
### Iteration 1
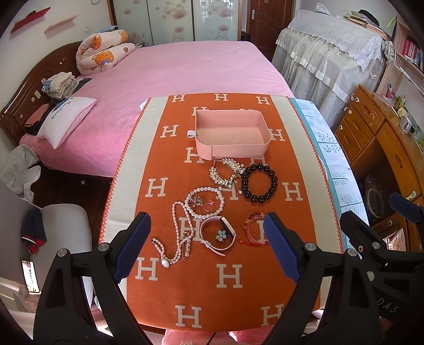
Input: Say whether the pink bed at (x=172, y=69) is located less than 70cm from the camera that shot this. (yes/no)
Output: No

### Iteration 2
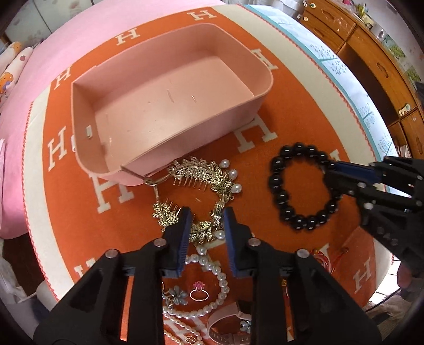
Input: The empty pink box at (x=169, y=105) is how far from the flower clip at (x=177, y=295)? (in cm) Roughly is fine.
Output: About 18cm
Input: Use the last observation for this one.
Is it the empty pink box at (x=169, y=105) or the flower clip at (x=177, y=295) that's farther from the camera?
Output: The empty pink box
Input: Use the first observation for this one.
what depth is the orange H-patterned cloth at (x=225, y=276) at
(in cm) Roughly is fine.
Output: About 24cm

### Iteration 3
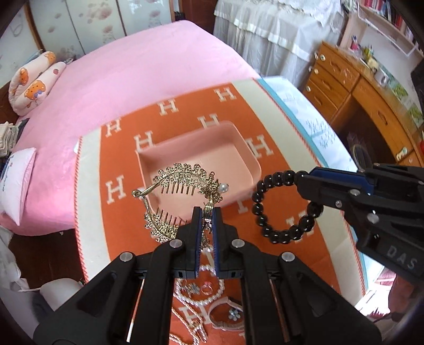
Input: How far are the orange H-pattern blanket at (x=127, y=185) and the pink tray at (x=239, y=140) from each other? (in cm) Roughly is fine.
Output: About 22cm
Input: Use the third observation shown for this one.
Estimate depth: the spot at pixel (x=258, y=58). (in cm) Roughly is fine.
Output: About 127cm
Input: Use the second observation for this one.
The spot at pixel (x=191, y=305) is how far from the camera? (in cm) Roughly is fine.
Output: About 11cm

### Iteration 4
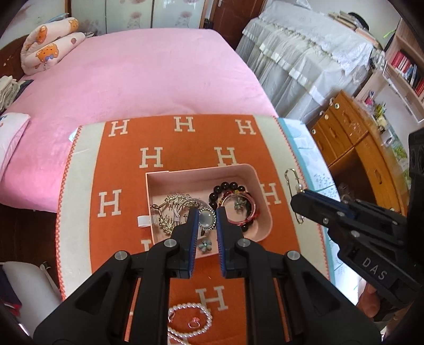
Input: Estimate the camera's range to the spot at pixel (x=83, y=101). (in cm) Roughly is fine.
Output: About 51cm
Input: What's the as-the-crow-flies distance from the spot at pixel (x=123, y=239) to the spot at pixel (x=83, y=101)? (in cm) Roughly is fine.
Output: About 65cm
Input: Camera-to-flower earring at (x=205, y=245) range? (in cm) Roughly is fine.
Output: About 23cm

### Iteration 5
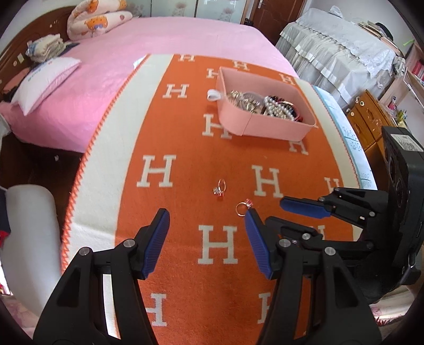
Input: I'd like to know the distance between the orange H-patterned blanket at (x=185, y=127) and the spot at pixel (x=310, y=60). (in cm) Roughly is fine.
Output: About 165cm
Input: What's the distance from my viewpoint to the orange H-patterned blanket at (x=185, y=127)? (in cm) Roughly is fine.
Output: About 24cm
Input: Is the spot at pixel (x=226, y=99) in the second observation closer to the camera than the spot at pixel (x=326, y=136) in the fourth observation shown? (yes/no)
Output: Yes
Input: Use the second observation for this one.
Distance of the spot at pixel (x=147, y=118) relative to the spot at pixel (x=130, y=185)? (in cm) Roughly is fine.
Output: About 7cm
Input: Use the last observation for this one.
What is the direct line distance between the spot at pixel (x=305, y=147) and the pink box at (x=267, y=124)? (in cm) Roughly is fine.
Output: About 11cm
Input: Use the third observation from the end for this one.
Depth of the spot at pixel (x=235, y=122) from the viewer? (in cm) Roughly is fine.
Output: About 35cm
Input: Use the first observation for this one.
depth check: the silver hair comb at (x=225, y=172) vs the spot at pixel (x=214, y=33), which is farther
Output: The spot at pixel (x=214, y=33)
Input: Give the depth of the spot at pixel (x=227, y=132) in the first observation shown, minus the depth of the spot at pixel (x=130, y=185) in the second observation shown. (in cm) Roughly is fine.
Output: 29cm
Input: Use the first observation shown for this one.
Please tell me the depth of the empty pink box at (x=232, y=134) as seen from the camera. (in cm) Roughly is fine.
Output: About 42cm
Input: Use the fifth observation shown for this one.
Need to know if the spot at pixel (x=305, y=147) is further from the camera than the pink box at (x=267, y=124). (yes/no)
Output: Yes
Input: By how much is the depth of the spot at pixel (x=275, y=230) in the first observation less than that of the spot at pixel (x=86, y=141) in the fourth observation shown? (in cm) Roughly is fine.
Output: 19cm
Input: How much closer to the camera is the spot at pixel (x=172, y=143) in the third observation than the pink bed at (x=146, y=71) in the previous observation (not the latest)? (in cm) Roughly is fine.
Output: 40cm
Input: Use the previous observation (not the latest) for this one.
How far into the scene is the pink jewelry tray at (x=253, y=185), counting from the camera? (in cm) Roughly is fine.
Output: About 28cm
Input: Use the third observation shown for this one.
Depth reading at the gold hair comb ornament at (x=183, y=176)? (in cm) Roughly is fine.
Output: About 14cm
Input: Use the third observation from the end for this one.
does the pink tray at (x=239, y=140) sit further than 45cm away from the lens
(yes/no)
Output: No
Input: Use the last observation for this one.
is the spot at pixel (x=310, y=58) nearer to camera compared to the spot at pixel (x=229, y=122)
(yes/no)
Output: No
